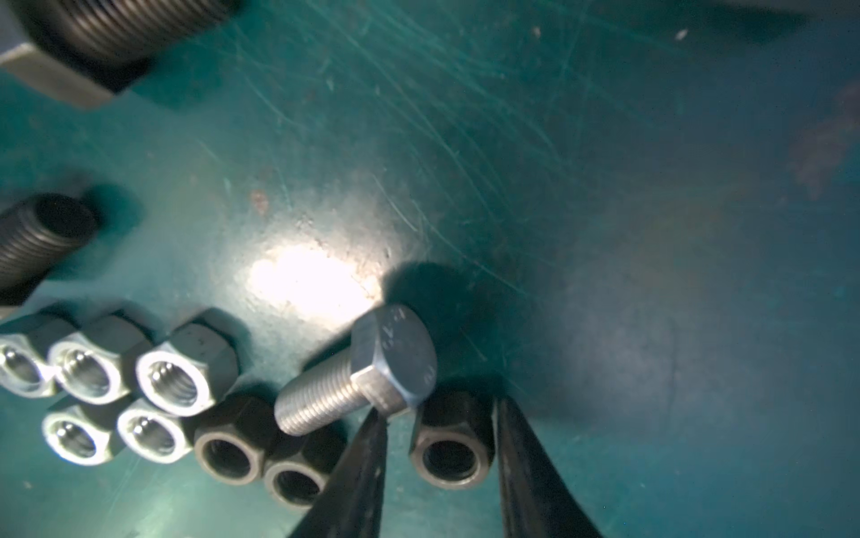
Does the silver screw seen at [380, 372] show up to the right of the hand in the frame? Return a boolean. false
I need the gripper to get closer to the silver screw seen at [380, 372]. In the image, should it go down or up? up
